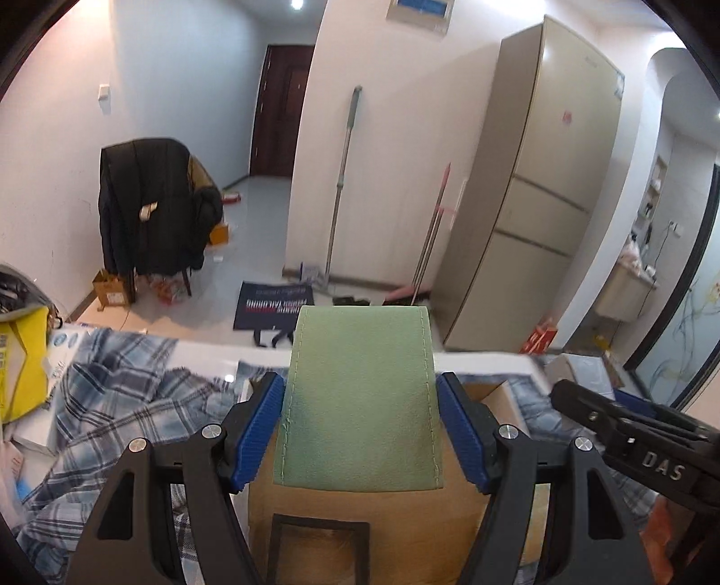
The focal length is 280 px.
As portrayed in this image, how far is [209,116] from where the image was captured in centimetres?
205.1

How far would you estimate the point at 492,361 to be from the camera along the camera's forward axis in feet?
1.158

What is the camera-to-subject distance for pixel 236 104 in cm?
249.2

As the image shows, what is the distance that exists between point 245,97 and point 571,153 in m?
3.664

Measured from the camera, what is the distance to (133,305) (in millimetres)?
1215

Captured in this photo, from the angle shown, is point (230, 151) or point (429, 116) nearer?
point (429, 116)

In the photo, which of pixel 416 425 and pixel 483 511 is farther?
pixel 483 511

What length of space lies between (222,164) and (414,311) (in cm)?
349.2

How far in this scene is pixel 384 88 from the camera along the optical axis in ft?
3.500

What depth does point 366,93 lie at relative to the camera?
1.087 metres

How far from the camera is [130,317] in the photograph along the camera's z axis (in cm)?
114.3

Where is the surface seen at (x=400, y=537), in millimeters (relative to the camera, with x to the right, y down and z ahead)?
(31, 181, 155)

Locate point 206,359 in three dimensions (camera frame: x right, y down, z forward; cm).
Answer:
(-16.7, 6.0, 26.4)

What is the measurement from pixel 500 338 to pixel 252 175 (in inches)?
155.36

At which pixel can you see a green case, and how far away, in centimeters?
(360,396), 11.6 centimeters

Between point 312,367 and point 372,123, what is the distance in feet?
4.638

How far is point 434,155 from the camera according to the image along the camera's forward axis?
4.156 ft

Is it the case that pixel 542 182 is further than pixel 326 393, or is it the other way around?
pixel 542 182
